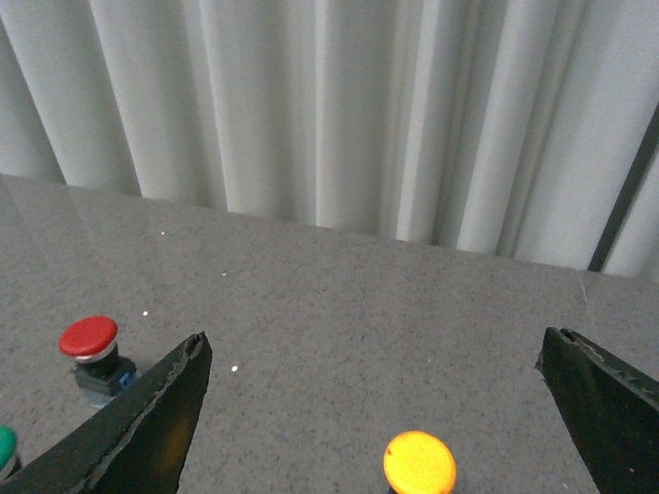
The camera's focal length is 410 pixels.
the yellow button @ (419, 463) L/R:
right
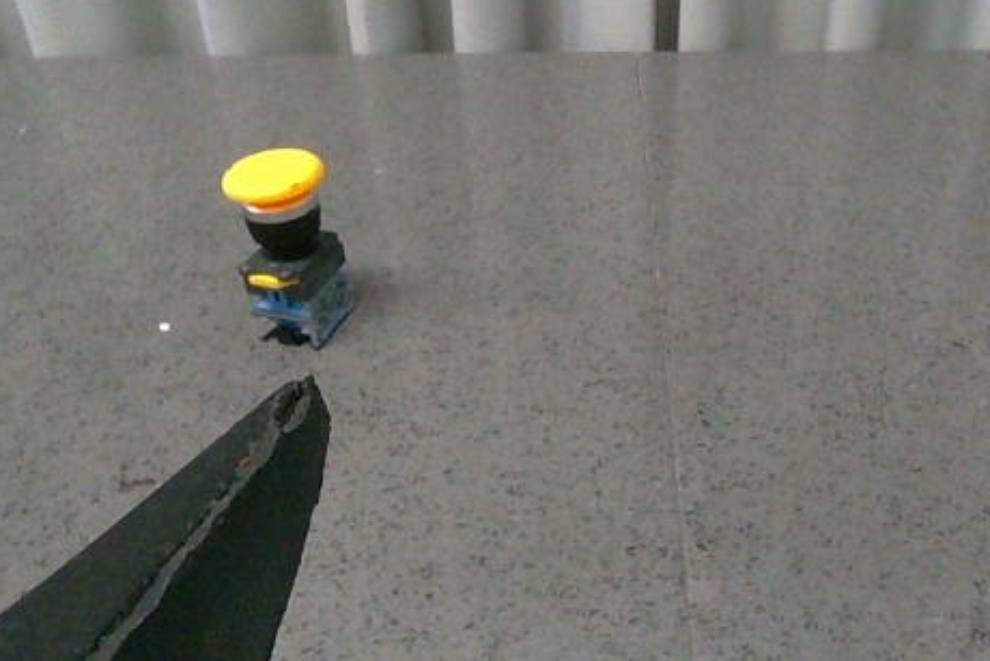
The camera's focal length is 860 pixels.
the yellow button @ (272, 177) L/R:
left
